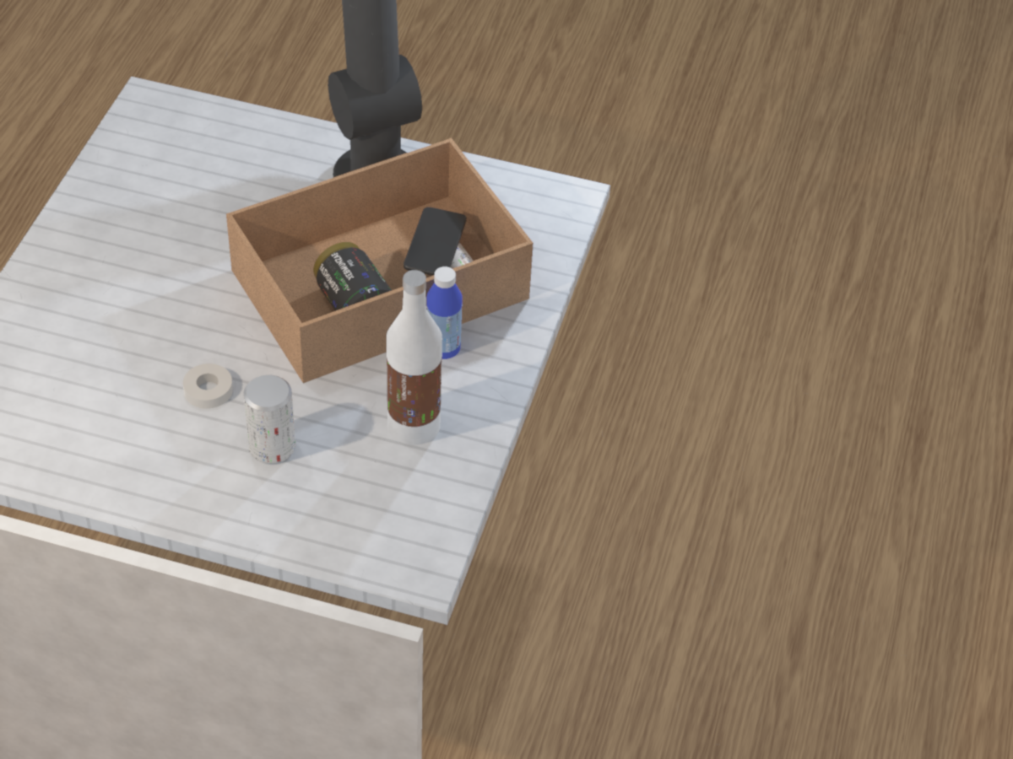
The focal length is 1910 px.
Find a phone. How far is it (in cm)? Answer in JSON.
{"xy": [435, 240], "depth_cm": 290.8}
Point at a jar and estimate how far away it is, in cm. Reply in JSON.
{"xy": [348, 276], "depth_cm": 282.2}
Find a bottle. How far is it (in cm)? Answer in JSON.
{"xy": [446, 310], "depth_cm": 276.0}
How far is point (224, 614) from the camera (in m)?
2.393
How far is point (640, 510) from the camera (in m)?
3.664
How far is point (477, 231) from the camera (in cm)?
300.6
